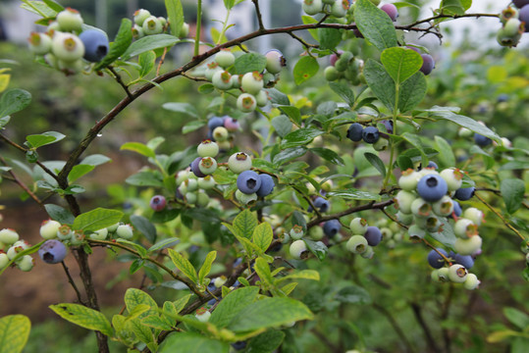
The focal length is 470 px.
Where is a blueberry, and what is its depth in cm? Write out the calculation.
Position in the image: (94, 44)
Endpoints: (91, 29), (97, 61)
Apparent size = sqrt((97 - 91)^2 + (61 - 29)^2) = 33 px
Actual size: about 1.3 cm
Distance = focal length * actual size / apparent size = 470 * 1.3 / 33 = 18.5 cm
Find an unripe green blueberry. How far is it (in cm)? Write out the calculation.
Position in the image: (67, 47)
Endpoints: (53, 39), (83, 55)
Apparent size = sqrt((83 - 53)^2 + (55 - 39)^2) = 34 px
Actual size: about 1.3 cm
Distance = focal length * actual size / apparent size = 470 * 1.3 / 34 = 18.0 cm
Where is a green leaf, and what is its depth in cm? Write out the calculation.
Position in the image: (269, 314)
Endpoints: (230, 324), (307, 308)
Apparent size = sqrt((307 - 230)^2 + (324 - 308)^2) = 79 px
Actual size: about 3.0 cm
Distance = focal length * actual size / apparent size = 470 * 3.0 / 79 = 17.8 cm
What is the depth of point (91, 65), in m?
0.203
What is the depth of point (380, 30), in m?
0.239
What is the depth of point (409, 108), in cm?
25.0
